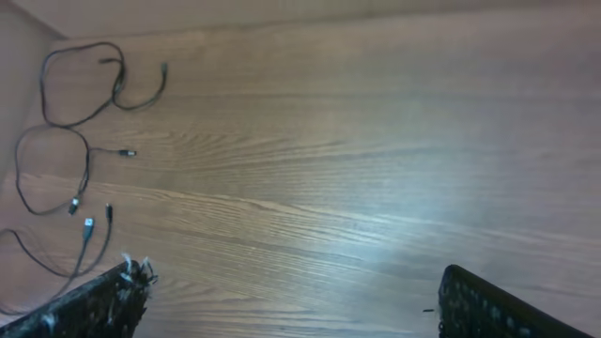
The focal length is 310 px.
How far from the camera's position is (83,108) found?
74.5cm

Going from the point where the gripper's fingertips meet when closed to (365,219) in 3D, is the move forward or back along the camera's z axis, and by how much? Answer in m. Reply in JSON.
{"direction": "forward", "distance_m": 0.399}

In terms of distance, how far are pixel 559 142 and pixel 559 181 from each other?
0.06 m

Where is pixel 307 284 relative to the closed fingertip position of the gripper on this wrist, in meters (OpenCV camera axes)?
(0.016, 0.155, 0.401)

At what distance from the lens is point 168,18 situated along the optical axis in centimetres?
68.3

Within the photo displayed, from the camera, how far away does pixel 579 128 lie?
0.44 m

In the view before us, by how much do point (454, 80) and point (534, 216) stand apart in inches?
9.53

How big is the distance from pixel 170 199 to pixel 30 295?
1.261ft

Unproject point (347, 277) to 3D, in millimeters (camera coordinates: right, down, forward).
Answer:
(79, 174, 481)

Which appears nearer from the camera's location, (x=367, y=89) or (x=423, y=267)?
(x=423, y=267)

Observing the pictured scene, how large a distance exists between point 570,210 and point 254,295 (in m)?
0.49

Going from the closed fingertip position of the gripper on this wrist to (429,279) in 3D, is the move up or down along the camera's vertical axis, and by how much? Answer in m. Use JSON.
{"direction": "down", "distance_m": 0.130}

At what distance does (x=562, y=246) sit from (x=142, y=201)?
0.72m

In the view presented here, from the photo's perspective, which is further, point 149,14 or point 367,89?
point 149,14

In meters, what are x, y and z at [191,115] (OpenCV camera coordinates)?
(-0.227, -0.110, 0.646)

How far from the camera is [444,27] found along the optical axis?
536 millimetres

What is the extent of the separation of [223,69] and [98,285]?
63.6 centimetres

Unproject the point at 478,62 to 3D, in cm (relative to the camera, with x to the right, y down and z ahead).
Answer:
(30.1, -17.6, 50.5)

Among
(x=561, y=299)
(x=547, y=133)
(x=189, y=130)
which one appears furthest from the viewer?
(x=189, y=130)

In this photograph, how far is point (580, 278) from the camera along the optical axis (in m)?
0.40

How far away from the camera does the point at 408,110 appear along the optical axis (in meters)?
0.52

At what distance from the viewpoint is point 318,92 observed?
574 mm

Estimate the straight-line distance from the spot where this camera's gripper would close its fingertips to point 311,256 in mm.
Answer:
425

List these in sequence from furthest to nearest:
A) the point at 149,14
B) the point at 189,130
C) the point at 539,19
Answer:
the point at 149,14, the point at 189,130, the point at 539,19

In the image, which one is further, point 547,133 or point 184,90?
point 184,90

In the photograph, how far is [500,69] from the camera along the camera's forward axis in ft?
1.61

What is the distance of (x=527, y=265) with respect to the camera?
0.42 metres
